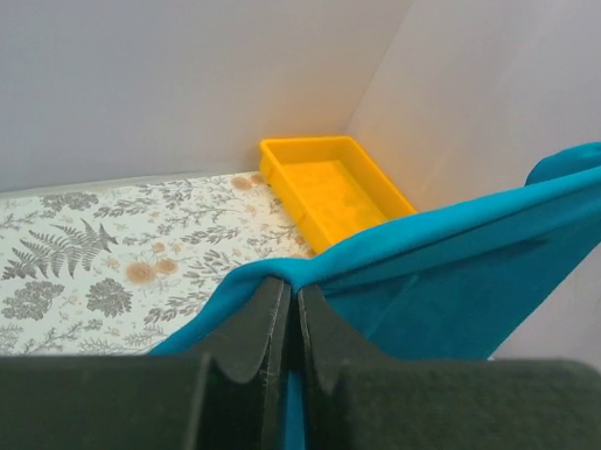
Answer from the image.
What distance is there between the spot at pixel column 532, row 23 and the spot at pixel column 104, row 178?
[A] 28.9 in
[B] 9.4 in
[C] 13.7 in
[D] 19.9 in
[A] 28.9 in
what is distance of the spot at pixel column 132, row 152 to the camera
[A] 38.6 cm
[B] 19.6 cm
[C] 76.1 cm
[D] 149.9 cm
[C] 76.1 cm
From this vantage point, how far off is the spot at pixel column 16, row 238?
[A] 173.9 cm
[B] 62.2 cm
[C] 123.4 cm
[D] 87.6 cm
[B] 62.2 cm
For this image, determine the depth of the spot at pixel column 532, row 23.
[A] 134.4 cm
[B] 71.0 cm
[B] 71.0 cm
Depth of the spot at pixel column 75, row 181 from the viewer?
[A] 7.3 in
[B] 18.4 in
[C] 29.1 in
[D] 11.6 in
[C] 29.1 in
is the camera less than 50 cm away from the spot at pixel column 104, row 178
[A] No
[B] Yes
[A] No
